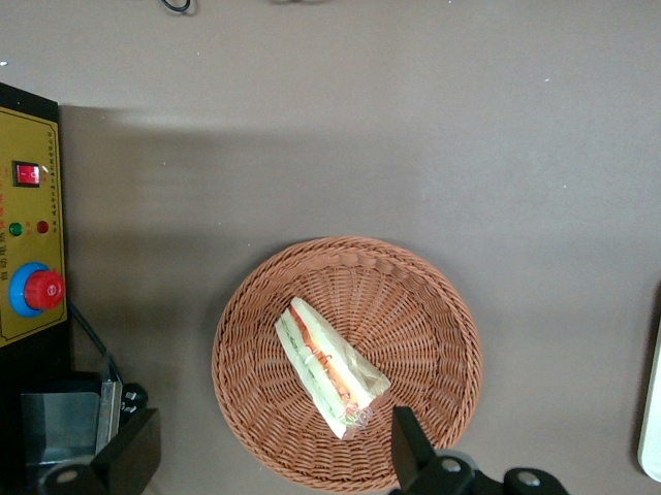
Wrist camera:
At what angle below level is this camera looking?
84 deg
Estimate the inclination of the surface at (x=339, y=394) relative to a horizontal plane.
43 deg
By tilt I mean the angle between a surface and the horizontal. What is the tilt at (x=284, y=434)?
57 deg
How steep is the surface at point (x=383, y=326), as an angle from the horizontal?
3 deg
